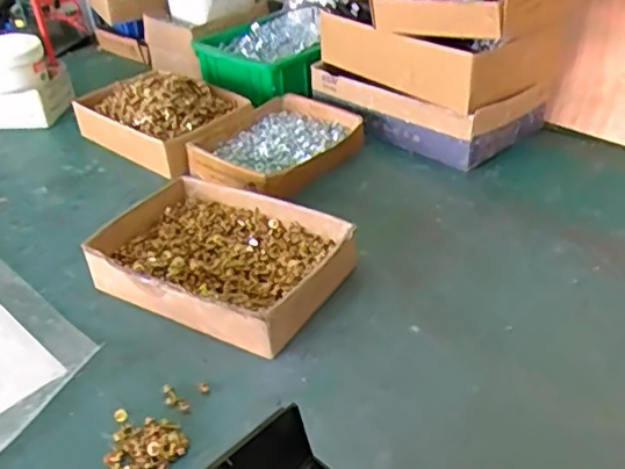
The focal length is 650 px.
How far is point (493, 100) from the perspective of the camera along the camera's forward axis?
702mm

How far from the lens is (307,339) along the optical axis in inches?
20.86

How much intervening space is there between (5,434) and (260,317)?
19.8cm

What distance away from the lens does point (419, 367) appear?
1.635 ft

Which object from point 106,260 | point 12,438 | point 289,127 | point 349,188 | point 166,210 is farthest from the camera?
point 289,127

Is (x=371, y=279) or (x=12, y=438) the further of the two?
(x=371, y=279)

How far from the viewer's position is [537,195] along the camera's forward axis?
685mm

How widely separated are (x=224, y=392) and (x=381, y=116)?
0.42 m

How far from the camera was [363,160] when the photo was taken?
2.520 feet

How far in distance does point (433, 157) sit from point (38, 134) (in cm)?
53.0

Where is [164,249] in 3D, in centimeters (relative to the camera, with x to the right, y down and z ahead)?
(-13.6, 1.3, 59.7)

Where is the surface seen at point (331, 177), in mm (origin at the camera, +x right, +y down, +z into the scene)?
(22, -66, 740)

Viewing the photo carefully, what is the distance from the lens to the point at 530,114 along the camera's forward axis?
780 millimetres

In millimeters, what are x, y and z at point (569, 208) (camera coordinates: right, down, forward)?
(263, -27, 663)

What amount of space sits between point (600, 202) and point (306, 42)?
468 mm

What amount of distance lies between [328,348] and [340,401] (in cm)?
5.6

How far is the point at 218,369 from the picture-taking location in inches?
20.05

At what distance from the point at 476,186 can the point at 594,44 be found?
0.26m

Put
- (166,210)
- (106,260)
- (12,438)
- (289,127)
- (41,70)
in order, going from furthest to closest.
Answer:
(41,70)
(289,127)
(166,210)
(106,260)
(12,438)

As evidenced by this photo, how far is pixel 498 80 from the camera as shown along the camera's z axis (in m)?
0.69

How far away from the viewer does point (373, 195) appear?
0.70 metres

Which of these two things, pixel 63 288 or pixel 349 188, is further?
pixel 349 188

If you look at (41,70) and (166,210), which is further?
(41,70)
